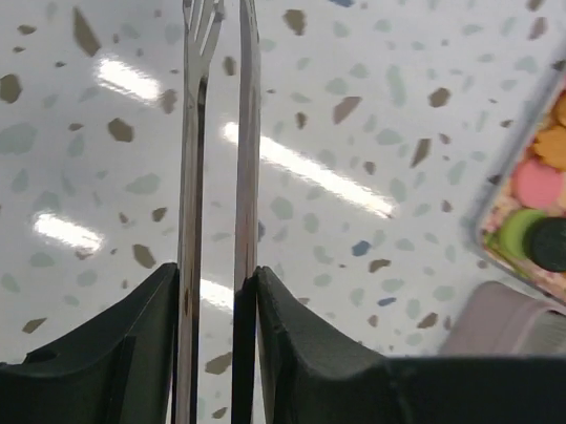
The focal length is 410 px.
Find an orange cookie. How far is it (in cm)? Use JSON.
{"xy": [550, 146], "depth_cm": 32.7}
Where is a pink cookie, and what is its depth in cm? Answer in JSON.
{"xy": [537, 181], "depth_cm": 33.9}
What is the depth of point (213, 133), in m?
0.296
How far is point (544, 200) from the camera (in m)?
0.344
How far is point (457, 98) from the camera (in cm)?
32.5
